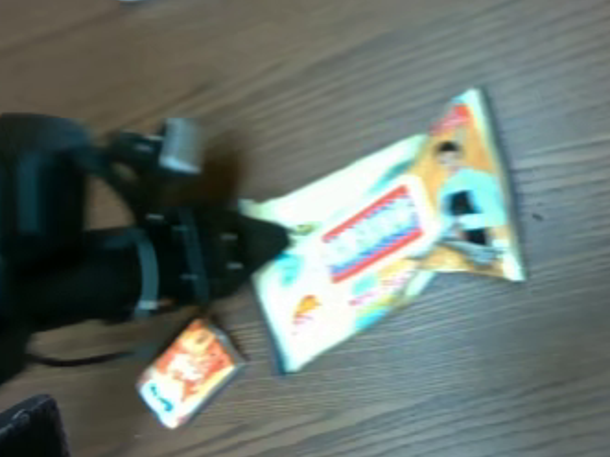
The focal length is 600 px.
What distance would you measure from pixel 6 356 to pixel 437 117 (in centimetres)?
32.2

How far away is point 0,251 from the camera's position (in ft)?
0.999

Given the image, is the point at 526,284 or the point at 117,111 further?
the point at 117,111

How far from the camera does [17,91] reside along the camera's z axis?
574mm

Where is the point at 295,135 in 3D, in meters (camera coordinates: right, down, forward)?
(-0.007, -0.075, 0.485)

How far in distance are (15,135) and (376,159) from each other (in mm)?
247

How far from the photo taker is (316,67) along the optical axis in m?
0.482

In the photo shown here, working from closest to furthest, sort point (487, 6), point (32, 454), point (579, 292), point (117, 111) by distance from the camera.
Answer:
point (32, 454), point (579, 292), point (487, 6), point (117, 111)

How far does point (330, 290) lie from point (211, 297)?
0.094m

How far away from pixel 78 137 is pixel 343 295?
218 millimetres

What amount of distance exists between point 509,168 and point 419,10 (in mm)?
144

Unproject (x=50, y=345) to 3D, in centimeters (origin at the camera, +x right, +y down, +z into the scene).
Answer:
(-22.3, 10.3, 54.6)

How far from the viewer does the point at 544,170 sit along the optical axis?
42.2 cm

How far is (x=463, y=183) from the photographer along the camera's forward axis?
42.7 centimetres

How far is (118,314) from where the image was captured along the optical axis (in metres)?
0.384

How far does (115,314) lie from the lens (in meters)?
0.382

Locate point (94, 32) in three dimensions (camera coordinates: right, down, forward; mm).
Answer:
(-189, -178, 551)

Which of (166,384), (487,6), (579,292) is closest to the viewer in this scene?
(579,292)

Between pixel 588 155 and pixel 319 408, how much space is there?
0.276 m

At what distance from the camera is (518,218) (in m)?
0.426

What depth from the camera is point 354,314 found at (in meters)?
0.453
